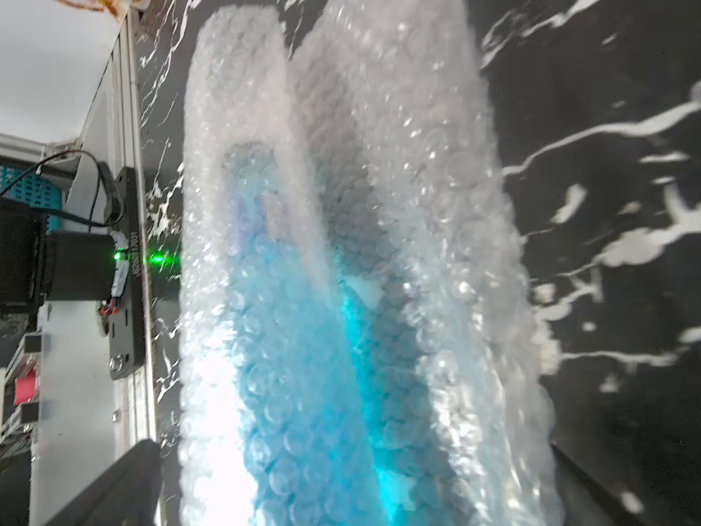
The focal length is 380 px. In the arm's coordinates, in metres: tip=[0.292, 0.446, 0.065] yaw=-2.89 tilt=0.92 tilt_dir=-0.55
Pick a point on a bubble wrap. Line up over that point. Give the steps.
Bubble wrap: pixel (419, 418)
Spot straight below the gripper: (437, 420)
Offset right in the image ≈ -0.007 m
Offset up in the image ≈ -0.001 m
Image right, in the arm's axes = (cos(yaw), sin(yaw)) = (cos(-2.89), sin(-2.89)) = (-0.969, -0.249)
Image up, in the arm's axes = (-sin(yaw), cos(yaw)) = (0.249, -0.969)
Move = offset right × image right + offset up × image up = -0.007 × (-0.969, -0.249) + (-0.001) × (0.249, -0.969) = (0.007, 0.003) m
Goal = tip + move = (0.292, 0.446) + (0.007, 0.003) = (0.299, 0.449) m
Length of the move = √(0.007² + 0.003²) = 0.008 m
Already lined up (within 0.02 m)? 0.008 < 0.02, so yes
